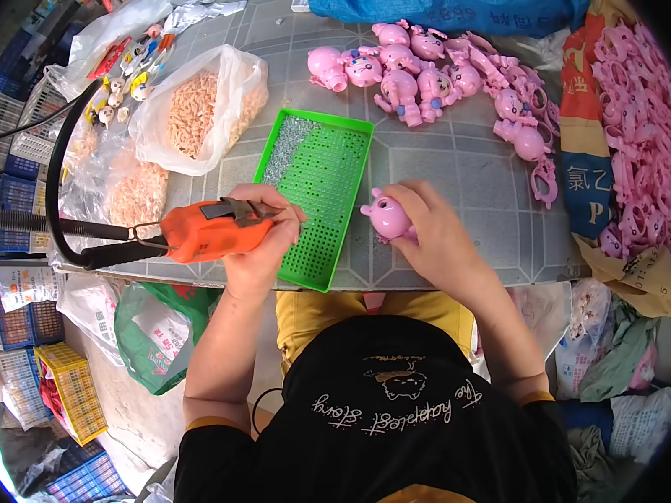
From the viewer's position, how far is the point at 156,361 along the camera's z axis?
2.008 ft

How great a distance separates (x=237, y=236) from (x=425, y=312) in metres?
0.421

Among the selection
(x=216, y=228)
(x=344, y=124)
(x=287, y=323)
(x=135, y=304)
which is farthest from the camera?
(x=135, y=304)

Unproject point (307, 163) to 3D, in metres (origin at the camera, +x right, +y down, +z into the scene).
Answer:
(-0.040, -0.131, 0.362)

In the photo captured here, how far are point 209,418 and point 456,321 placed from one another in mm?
455

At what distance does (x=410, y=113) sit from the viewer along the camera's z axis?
1.089 feet

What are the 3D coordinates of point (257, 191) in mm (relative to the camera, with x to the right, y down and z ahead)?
(-62, -48, 194)

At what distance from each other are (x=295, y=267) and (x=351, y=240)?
0.290 feet

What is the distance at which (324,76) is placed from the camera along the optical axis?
33.9cm

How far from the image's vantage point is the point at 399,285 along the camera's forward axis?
1.166ft

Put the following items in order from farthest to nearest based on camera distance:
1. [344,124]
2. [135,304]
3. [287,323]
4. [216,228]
[135,304] → [287,323] → [344,124] → [216,228]

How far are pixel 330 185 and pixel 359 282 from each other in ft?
0.469

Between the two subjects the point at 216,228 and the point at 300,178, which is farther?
the point at 300,178

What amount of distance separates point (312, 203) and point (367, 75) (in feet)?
0.732

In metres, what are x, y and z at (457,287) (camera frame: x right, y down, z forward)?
(0.126, 0.037, 0.242)

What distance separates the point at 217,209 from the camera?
0.144 metres

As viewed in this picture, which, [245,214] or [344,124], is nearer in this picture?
[245,214]

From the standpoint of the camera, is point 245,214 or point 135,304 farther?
point 135,304

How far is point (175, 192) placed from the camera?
397mm

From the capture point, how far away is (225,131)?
0.332 meters

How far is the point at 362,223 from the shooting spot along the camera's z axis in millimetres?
363

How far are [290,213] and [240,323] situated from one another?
133mm

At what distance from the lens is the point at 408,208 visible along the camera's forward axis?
26.6 centimetres
